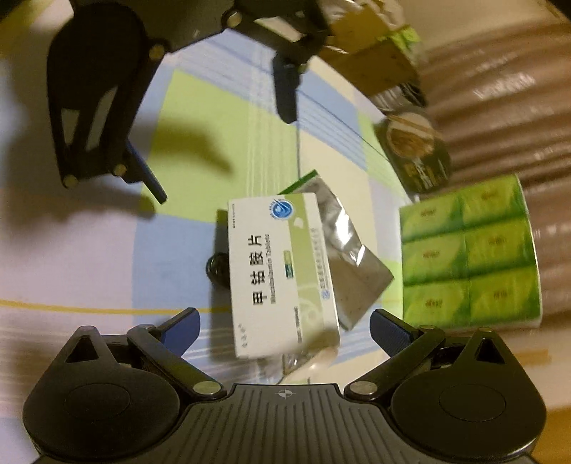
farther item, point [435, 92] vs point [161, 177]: point [435, 92]
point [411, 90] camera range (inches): 46
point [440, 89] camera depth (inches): 50
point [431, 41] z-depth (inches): 49
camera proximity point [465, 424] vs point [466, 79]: point [465, 424]
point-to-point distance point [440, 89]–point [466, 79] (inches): 8
